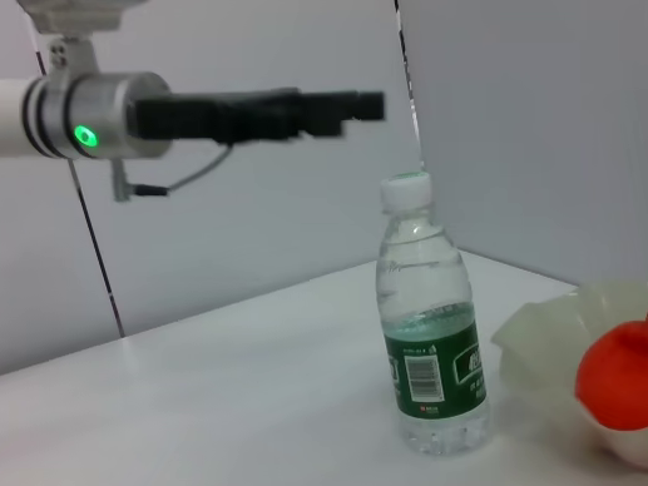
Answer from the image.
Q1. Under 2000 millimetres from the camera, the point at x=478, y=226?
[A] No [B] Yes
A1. B

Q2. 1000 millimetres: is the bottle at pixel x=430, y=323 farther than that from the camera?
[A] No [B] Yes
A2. A

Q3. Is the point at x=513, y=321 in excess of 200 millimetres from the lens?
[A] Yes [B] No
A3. A

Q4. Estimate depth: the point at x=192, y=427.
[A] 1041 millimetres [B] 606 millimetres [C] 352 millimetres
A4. B

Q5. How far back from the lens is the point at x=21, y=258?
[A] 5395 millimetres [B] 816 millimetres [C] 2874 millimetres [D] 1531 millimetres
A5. B

